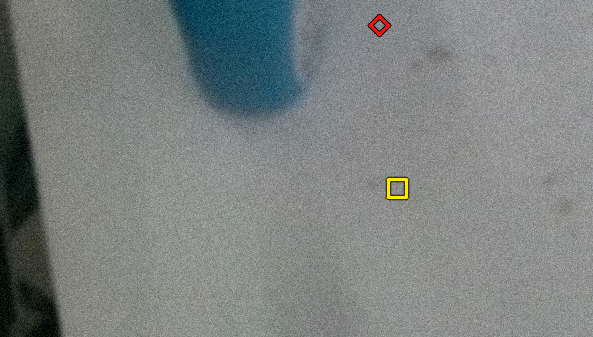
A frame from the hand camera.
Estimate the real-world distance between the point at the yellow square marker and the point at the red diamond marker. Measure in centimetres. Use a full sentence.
Going straight from the point at the yellow square marker to the point at the red diamond marker covers 6.9 cm.

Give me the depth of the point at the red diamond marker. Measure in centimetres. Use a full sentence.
The point at the red diamond marker has a depth from the camera of 29.7 cm.

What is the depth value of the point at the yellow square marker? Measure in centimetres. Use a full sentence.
Relative to the camera, the point at the yellow square marker sits at a depth of 27.3 cm.

